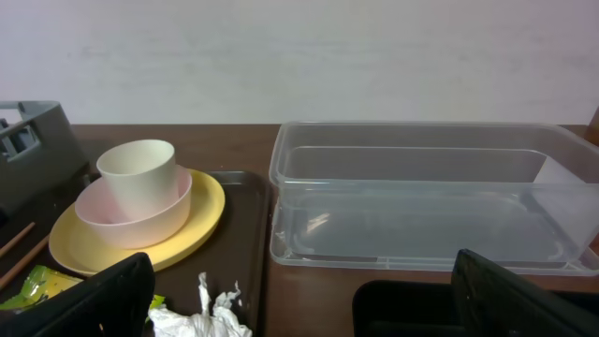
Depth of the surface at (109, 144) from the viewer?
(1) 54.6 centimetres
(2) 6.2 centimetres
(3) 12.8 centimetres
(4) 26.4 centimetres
(1) 54.6 centimetres
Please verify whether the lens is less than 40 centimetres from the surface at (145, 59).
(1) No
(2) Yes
(1) No
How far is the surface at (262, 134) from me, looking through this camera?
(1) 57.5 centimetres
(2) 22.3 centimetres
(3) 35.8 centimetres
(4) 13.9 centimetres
(1) 57.5 centimetres
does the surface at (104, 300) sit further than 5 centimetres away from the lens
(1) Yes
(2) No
(1) Yes
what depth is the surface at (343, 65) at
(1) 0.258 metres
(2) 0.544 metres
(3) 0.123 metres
(2) 0.544 metres
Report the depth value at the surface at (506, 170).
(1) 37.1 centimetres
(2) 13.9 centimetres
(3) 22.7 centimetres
(1) 37.1 centimetres
